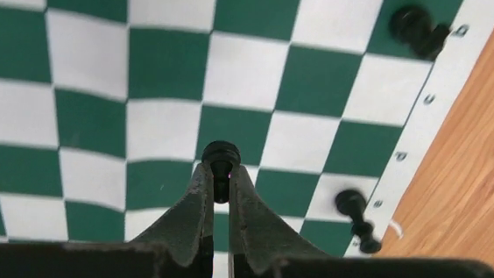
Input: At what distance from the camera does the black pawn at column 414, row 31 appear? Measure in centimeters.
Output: about 16.2 cm
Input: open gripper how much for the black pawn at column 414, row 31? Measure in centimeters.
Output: about 1.6 cm
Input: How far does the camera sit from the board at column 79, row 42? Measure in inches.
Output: about 6.7 in
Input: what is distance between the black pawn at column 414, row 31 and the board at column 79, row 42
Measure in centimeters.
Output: about 14.8 cm
